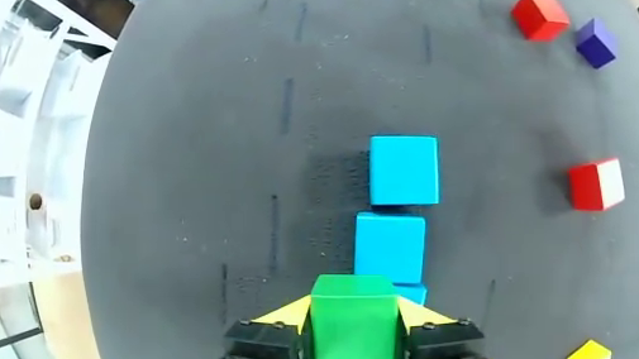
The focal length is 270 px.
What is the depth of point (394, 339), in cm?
8.2
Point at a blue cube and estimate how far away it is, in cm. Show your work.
Position in the image: (405, 177)
Endpoints: (404, 135), (404, 204)
Apparent size = 204 − 135 = 69 px
Actual size ≈ 3.0 cm
Depth = focal length × actual size / apparent size = 270 × 3.0 / 69 = 11.7 cm
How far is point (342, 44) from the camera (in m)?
0.147
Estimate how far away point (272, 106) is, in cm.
14.6
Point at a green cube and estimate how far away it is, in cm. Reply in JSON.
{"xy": [354, 307], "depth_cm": 8.4}
